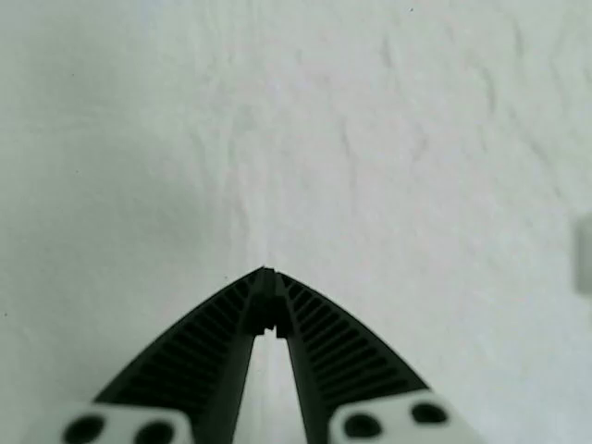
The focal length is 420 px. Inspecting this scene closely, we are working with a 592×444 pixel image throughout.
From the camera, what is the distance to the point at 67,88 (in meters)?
0.216

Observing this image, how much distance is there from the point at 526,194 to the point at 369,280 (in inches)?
2.96

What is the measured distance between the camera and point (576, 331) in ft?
0.572

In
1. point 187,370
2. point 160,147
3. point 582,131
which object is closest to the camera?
point 187,370

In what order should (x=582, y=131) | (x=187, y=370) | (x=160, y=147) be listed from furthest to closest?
(x=160, y=147) → (x=582, y=131) → (x=187, y=370)

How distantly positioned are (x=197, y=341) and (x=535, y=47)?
175 mm

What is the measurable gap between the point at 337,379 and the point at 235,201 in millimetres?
127

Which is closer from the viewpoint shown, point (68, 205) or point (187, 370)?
point (187, 370)

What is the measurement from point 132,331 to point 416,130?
0.553 feet

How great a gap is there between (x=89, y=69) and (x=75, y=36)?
19 millimetres

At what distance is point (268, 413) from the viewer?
0.201m

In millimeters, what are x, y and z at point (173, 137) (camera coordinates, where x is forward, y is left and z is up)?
(205, 59, 41)

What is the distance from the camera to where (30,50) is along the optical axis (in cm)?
21.9

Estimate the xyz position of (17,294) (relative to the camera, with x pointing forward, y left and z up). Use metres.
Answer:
(0.225, 0.149, -0.039)

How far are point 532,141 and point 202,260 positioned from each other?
156mm

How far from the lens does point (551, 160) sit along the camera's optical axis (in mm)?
174

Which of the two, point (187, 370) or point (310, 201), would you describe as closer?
point (187, 370)

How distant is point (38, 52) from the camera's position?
218mm

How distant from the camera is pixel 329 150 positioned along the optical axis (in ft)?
0.626

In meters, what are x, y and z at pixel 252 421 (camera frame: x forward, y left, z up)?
(0.203, 0.021, -0.096)

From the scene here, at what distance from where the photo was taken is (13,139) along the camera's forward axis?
223 mm

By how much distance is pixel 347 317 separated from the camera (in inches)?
4.20

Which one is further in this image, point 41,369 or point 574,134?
point 41,369
